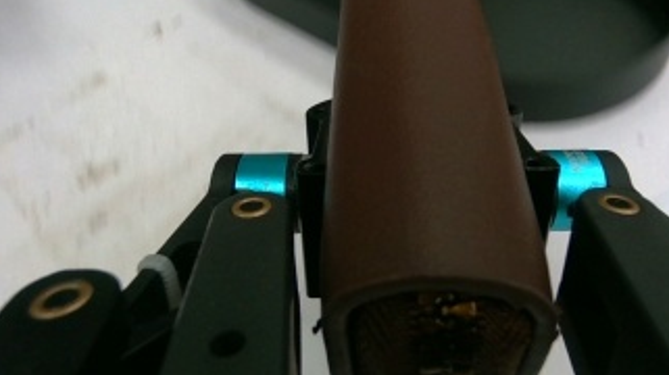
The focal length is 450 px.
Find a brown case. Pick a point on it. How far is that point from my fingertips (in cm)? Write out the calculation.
Where the fingertips would meet: at (408, 186), depth ~ 11.2 cm
Brown case: at (438, 317), depth ~ 6.3 cm
Ahead = object depth - fingertip depth = 6.3 - 11.2 = -4.9 cm
Right of the fingertips ~ 0.0 cm
Down from the fingertips ~ 1.6 cm
Straight-line distance = sqrt(ahead**2 + right**2 + down**2) = sqrt((-4.9)**2 + 0.0**2 + 1.6**2) = 5.2 cm
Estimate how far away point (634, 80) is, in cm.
19.7
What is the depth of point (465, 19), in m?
0.099
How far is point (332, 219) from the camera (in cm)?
7.3
